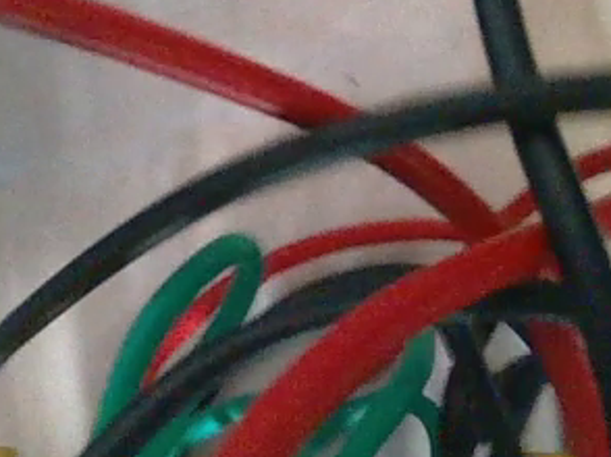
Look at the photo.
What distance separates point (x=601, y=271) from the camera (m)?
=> 0.064 m.
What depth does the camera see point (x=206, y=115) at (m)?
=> 0.121 m.
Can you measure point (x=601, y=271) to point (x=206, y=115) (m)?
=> 0.071 m.
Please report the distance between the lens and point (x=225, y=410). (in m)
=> 0.105 m.
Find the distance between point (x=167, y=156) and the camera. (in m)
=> 0.119 m.
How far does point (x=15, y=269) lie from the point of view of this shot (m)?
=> 0.113 m.
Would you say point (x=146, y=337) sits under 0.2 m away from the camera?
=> Yes.
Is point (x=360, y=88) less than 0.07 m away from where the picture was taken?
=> No.
